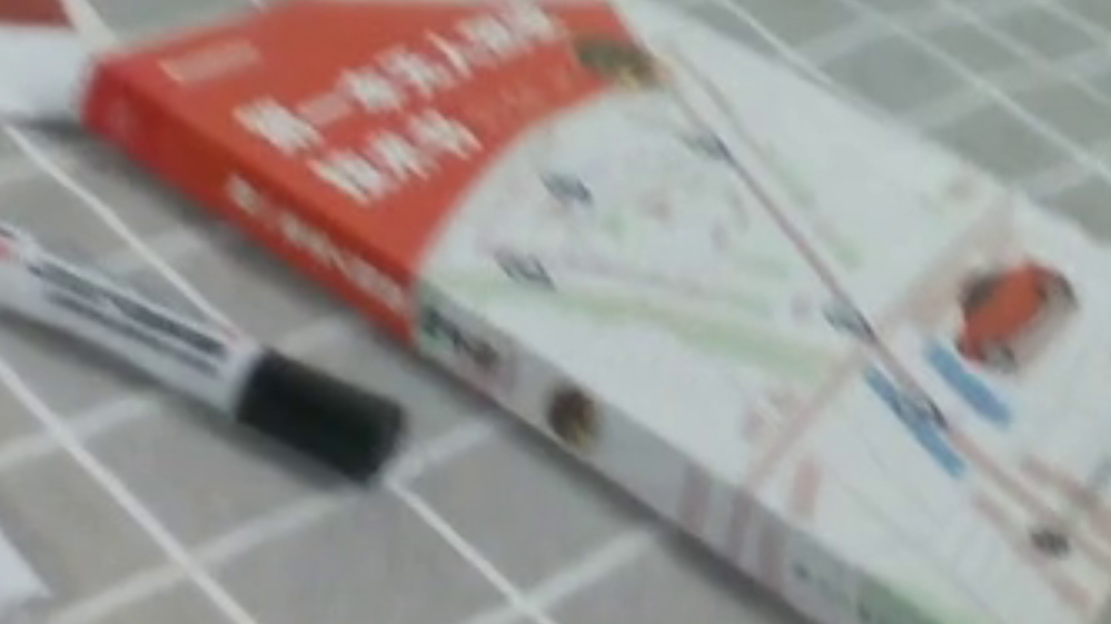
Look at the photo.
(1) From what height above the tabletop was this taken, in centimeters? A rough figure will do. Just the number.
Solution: 26
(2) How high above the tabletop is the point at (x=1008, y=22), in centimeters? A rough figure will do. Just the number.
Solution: 0
